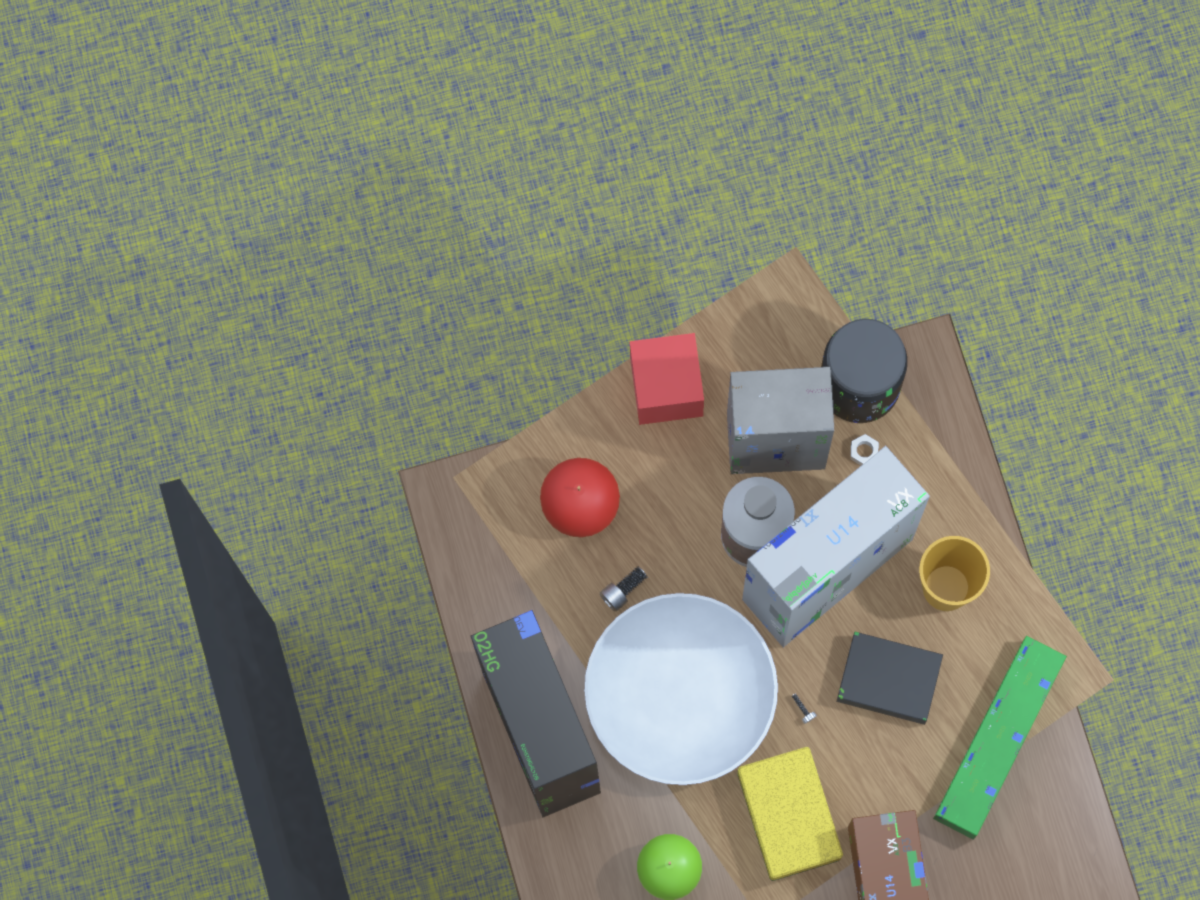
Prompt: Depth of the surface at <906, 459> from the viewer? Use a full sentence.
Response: The distance between the lens and the surface at <906, 459> is 3.21 metres.

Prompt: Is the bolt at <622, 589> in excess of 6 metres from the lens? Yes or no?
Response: no

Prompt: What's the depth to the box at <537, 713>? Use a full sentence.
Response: The image puts the box at <537, 713> at a depth of 2.93 metres.

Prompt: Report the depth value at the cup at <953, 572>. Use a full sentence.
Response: Measured from the camera, the cup at <953, 572> is 3.18 metres away.

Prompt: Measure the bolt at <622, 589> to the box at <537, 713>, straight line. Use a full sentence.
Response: The actual distance between the bolt at <622, 589> and the box at <537, 713> is close to 0.27 metres.

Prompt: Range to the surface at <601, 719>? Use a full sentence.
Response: From where the picture was taken, the surface at <601, 719> is about 3.13 metres away.

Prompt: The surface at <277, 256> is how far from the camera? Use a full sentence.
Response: Looking through the camera, the surface at <277, 256> is about 3.90 metres away.

